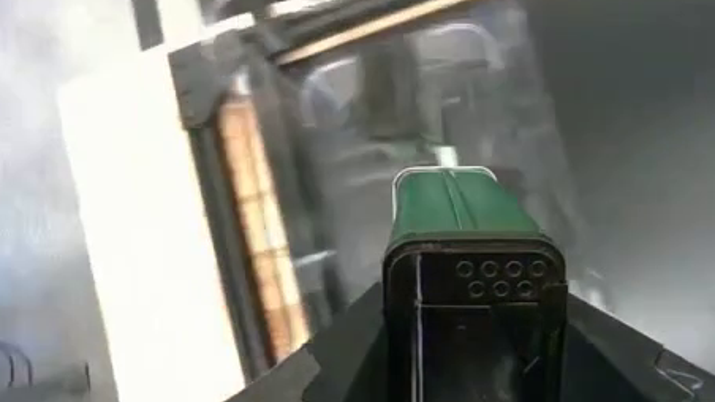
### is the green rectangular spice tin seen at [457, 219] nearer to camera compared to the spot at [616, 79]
Yep

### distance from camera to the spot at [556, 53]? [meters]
About 0.339 meters from the camera.

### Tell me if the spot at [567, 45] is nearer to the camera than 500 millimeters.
Yep

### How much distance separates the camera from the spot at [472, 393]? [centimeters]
Approximately 8.3 centimeters.

